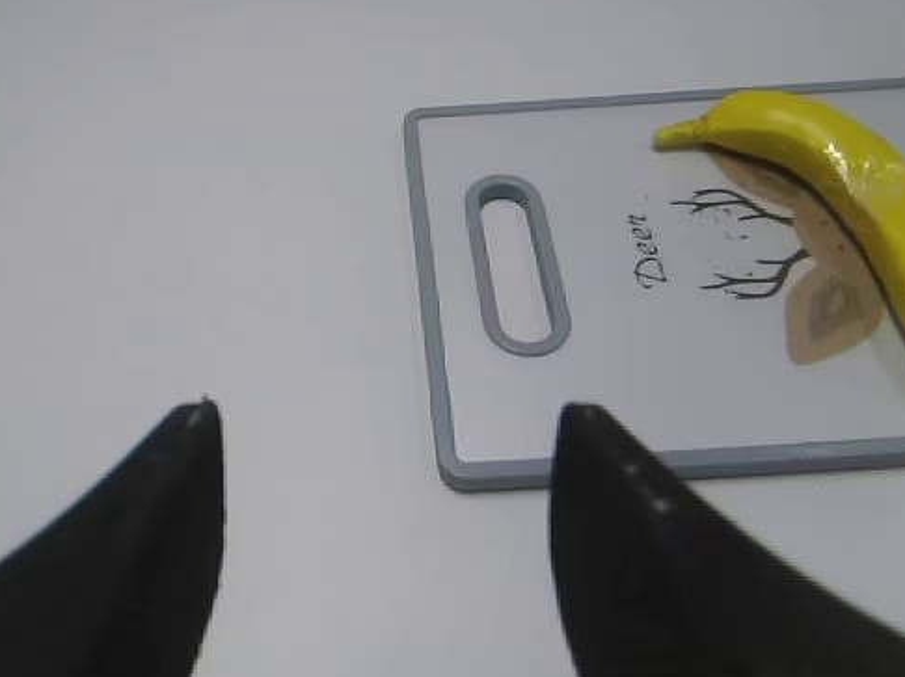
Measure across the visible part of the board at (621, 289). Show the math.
Real size ≈ 21.0 cm
Opposite edges: (422, 302), (870, 274)
Size in pixels = √((870 - 422)² + (302 - 274)²) = 449 px
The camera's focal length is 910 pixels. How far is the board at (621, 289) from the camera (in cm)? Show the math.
Distance from the camera = focal length × real size / size in pixels = 910 × 21.0 / 449 = 42.6 cm
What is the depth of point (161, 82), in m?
0.570
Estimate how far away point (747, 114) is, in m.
0.473
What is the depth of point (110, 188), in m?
0.510
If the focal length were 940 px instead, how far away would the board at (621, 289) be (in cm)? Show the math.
Distance from the camera = focal length × real size / size in pixels = 940 × 21.0 / 449 = 44.0 cm
